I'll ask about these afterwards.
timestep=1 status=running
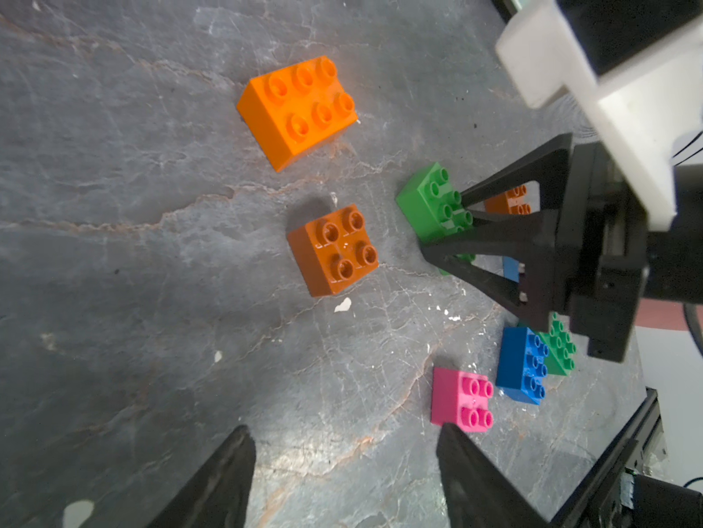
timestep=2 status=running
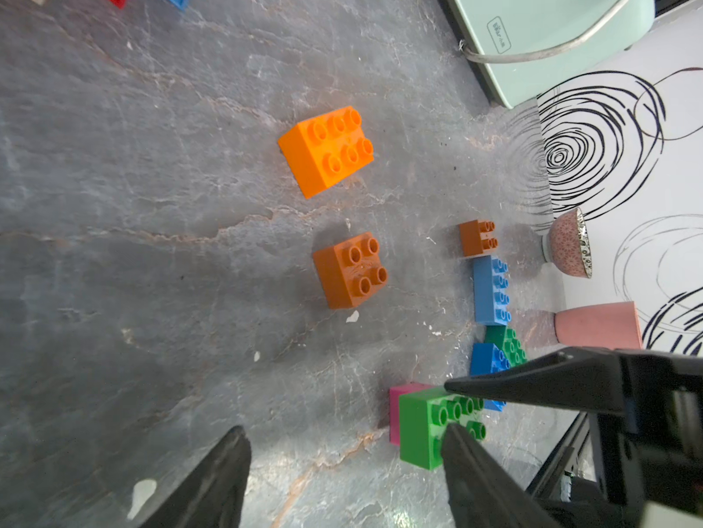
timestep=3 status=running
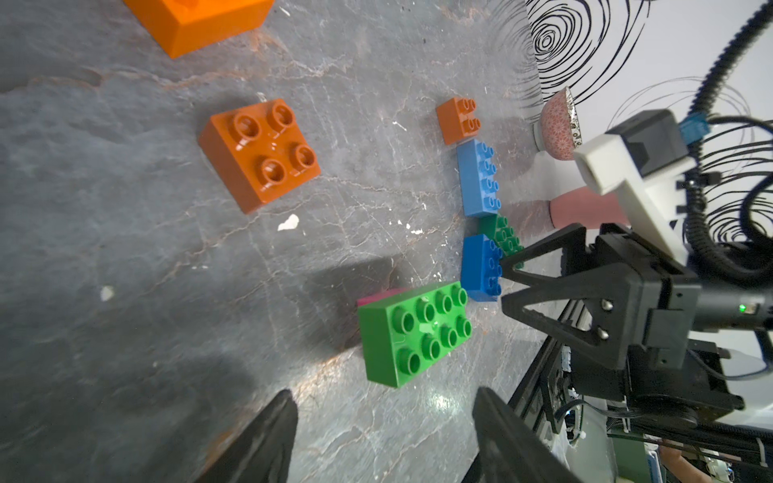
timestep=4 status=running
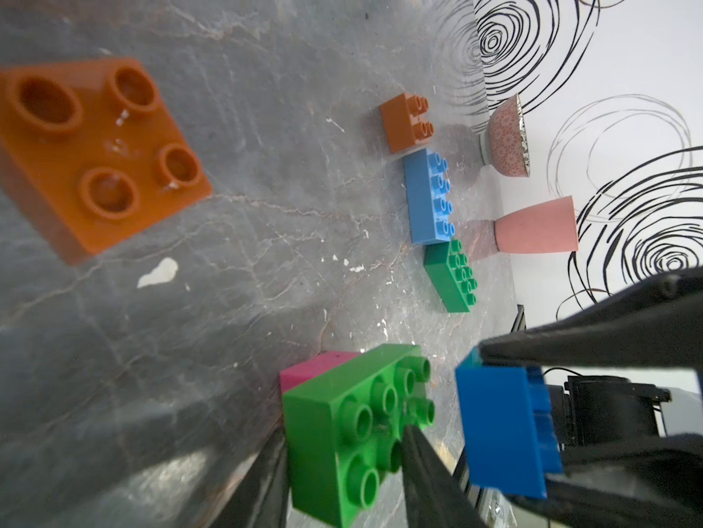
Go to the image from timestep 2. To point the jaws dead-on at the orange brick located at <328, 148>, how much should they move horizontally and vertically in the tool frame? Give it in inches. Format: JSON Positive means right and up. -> {"right_in": 0, "up_in": 3}
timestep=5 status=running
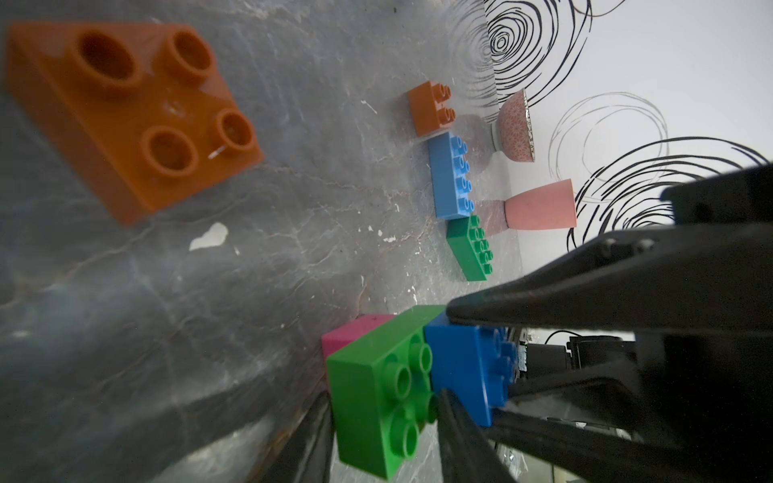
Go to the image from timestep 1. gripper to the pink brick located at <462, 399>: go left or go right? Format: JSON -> {"value": "right"}
